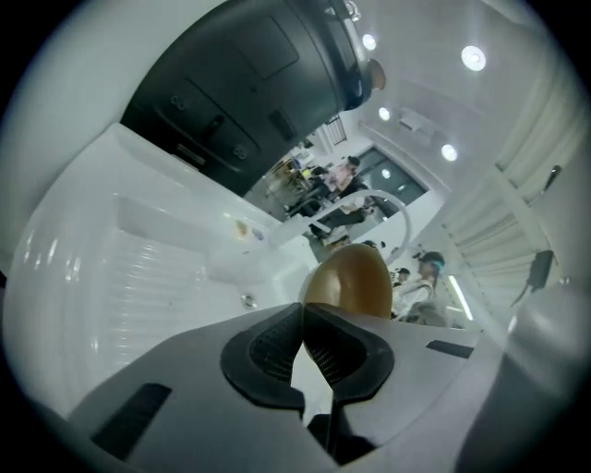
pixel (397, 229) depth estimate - 420.2 centimetres.
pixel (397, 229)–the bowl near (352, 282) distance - 520.4 centimetres.
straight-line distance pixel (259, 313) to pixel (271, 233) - 32.8 centimetres.
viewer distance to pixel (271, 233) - 40.4 centimetres.
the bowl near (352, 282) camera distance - 14.1 centimetres.
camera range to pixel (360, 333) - 6.1 centimetres.
